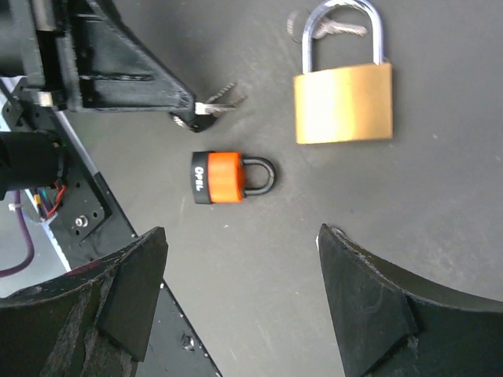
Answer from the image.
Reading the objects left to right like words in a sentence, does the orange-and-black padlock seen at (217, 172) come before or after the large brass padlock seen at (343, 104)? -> before
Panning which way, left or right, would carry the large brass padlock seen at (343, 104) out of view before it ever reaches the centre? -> left
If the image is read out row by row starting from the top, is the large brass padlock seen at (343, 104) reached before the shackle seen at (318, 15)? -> no
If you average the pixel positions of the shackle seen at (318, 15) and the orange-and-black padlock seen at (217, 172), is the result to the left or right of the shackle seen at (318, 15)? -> left
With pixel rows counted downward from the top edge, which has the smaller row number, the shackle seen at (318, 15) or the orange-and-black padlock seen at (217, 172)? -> the shackle
